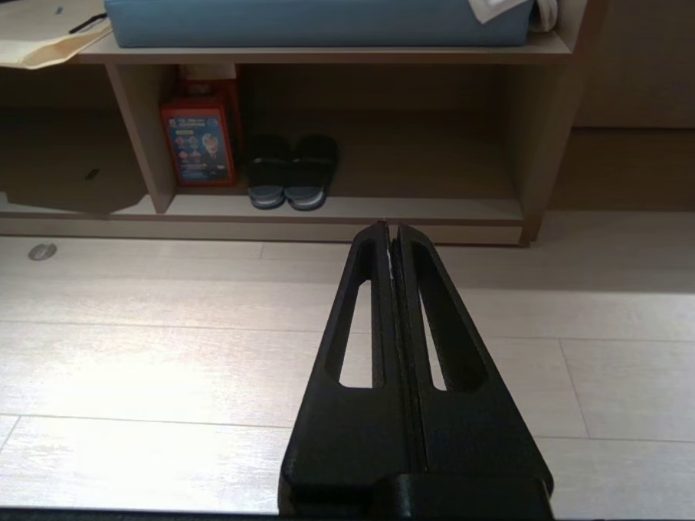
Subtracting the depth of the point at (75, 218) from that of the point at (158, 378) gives -23.1 cm.
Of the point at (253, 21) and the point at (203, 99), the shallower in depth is the point at (253, 21).
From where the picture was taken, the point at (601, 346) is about 90.5 cm away.
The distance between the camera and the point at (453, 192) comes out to 112.7 cm.
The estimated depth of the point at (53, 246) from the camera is 112.4 cm.
